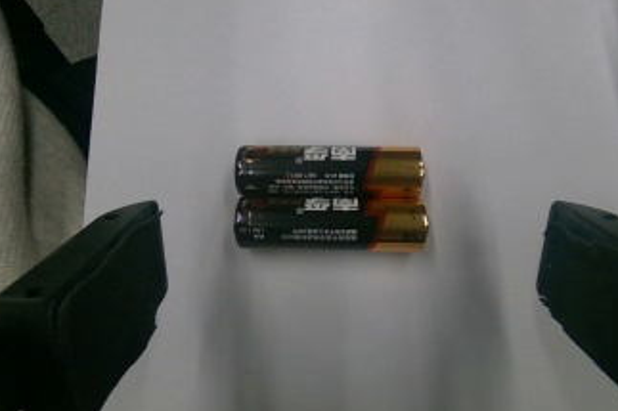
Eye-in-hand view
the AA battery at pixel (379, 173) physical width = 1.3 centimeters
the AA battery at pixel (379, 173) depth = 10.8 centimeters
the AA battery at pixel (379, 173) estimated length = 4.9 centimeters
